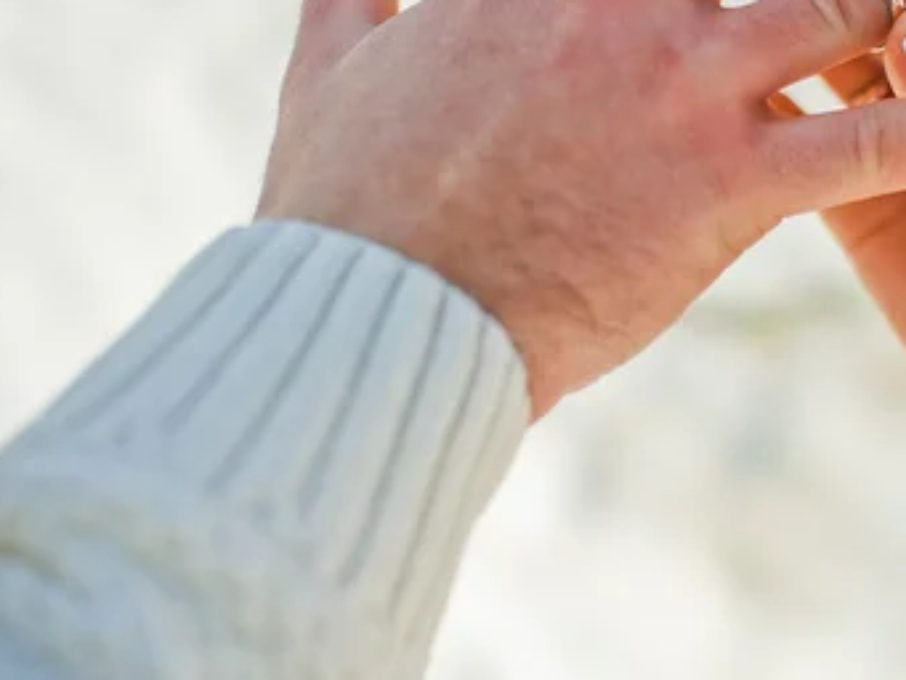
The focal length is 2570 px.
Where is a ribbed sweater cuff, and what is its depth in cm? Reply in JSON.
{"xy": [309, 410], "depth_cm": 57.5}
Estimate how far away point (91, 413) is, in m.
0.562
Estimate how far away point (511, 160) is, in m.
0.632
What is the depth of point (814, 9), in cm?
67.8
